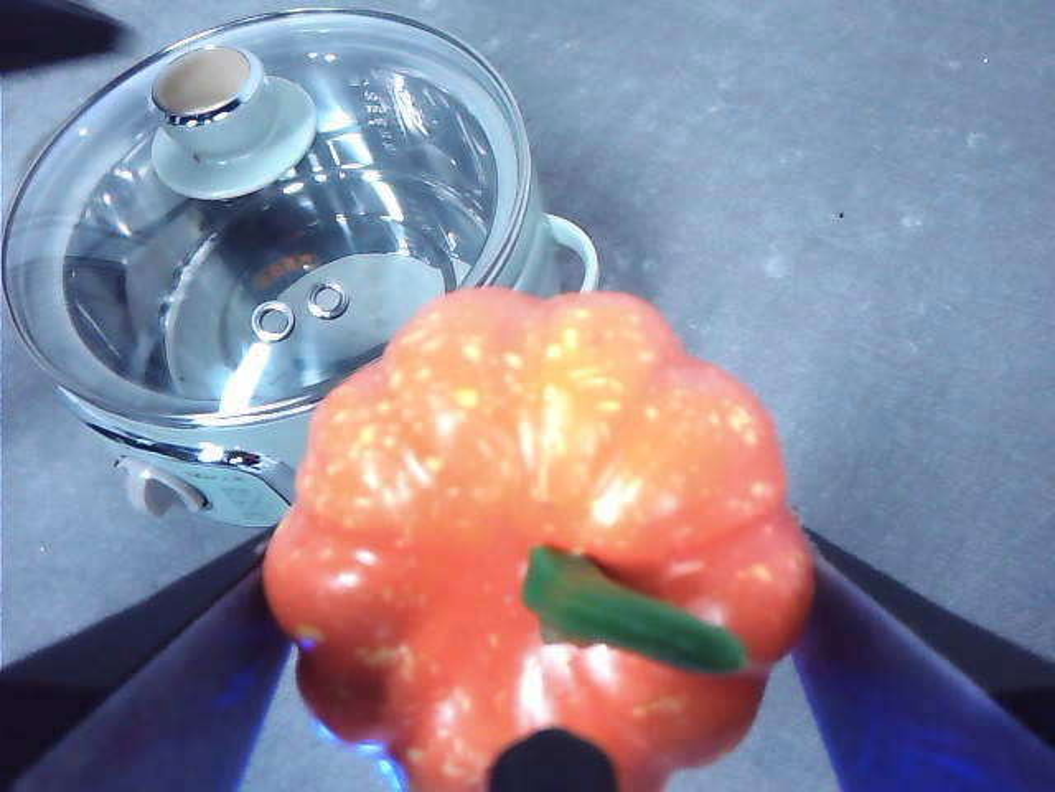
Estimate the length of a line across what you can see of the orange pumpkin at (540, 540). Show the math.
Real size ≈ 7.5 cm
Endpoints: (272, 540), (805, 540)
Size in the image = 805 - 272 = 533 px
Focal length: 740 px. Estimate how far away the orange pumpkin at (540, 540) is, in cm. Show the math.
Distance from the camera = focal length × real size / size in the image = 740 × 7.5 / 533 = 10.4 cm
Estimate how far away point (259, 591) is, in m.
0.111
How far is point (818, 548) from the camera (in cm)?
11.9
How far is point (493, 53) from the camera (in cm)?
57.9
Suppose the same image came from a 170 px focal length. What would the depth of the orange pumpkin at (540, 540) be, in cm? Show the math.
Distance from the camera = focal length × real size / size in the image = 170 × 7.5 / 533 = 2.4 cm
